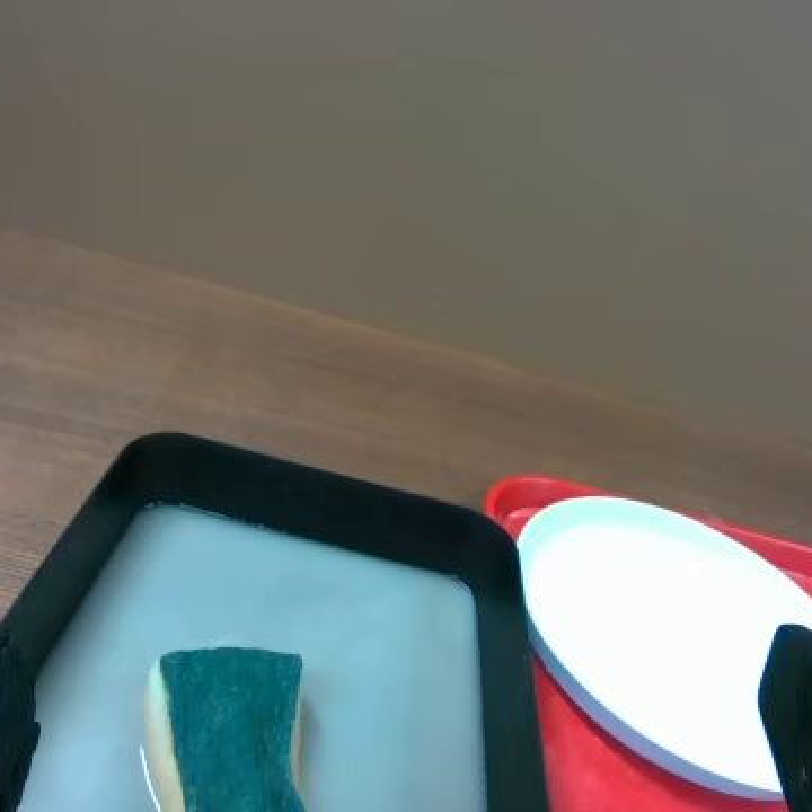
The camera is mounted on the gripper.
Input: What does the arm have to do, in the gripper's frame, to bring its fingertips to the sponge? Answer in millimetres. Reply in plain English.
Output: Measured from the fingertips in the gripper frame, the sponge lies 57 mm left, 121 mm down and 107 mm forward.
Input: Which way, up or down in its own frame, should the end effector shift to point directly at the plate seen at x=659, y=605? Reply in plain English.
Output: To aim directly at the plate seen at x=659, y=605, the end effector must shift, in its own frame, down.
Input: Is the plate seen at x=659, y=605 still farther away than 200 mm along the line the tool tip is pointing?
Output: Yes
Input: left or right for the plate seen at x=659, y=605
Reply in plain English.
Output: From the hand's current position, the plate seen at x=659, y=605 is to the right.
